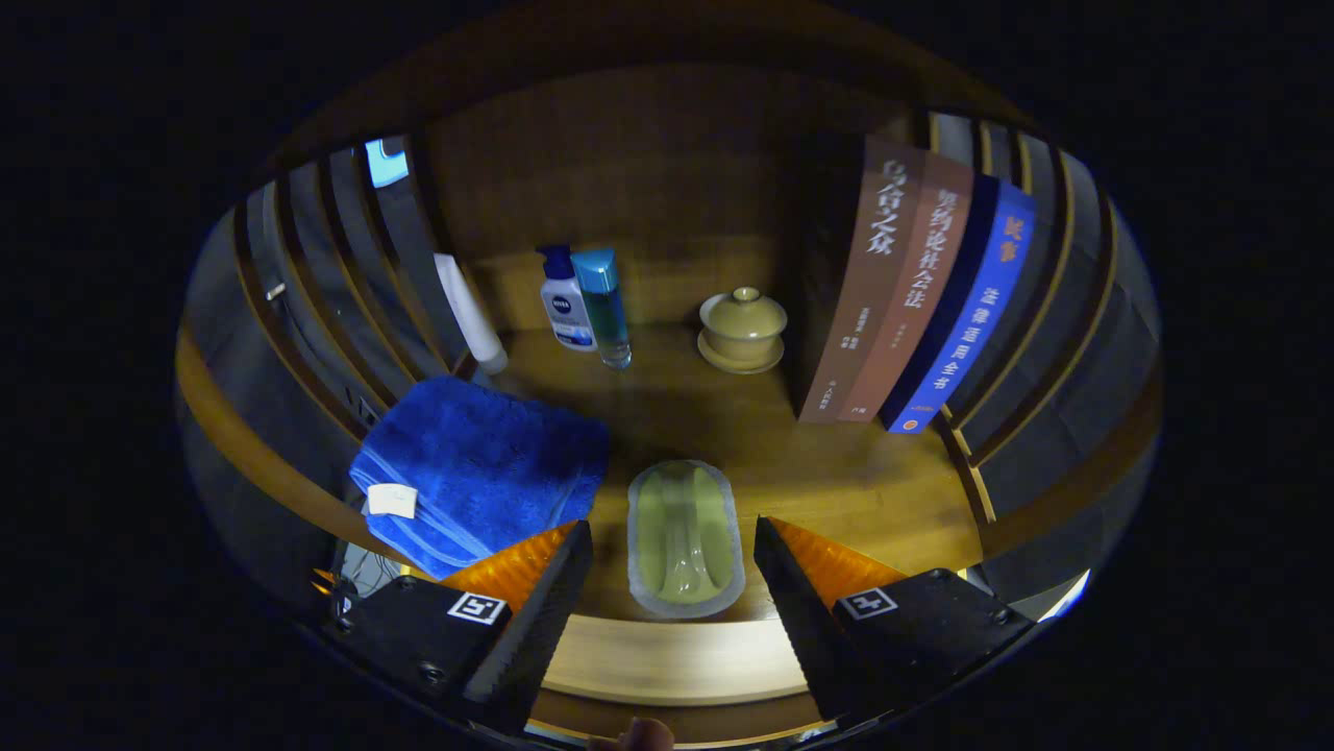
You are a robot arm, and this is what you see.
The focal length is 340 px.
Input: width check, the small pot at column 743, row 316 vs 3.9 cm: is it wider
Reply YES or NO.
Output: YES
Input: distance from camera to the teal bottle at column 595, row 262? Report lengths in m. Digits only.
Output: 0.252
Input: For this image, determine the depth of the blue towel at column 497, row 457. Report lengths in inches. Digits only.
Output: 8.1
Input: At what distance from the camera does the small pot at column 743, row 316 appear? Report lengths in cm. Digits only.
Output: 29.4
